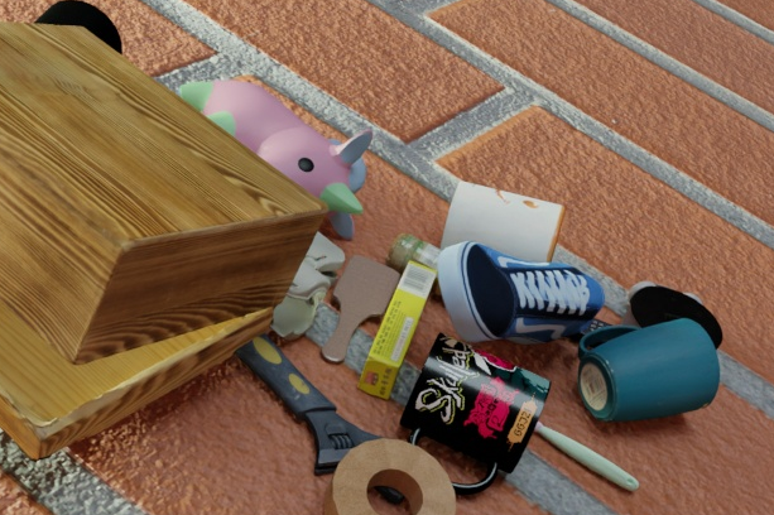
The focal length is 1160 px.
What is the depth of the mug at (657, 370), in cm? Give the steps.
Opposite edges: (577, 370), (720, 370)
Real size across the line of sight ≈ 12.8 cm
Size in the image = 720 - 577 = 143 px
Depth = focal length · real size / size in the image = 1160 · 12.8 / 143 = 103.8 cm
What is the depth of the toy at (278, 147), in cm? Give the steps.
Opposite edges: (179, 88), (352, 239)
Real size across the line of sight ≈ 22.0 cm
Size in the image = √((352 - 179)² + (239 - 88)²) = 230 px
Depth = focal length · real size / size in the image = 1160 · 22.0 / 230 = 111.0 cm
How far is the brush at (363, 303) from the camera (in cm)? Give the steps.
Opposite edges: (376, 261), (331, 362)
Real size across the line of sight ≈ 9.8 cm
Size in the image = √((376 - 331)² + (362 - 261)²) = 111 px
Depth = focal length · real size / size in the image = 1160 · 9.8 / 111 = 102.4 cm
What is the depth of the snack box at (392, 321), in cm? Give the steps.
Opposite edges: (422, 265), (371, 396)
Real size across the line of sight ≈ 12.3 cm
Size in the image = √((422 - 371)² + (396 - 265)²) = 141 px
Depth = focal length · real size / size in the image = 1160 · 12.3 / 141 = 101.2 cm
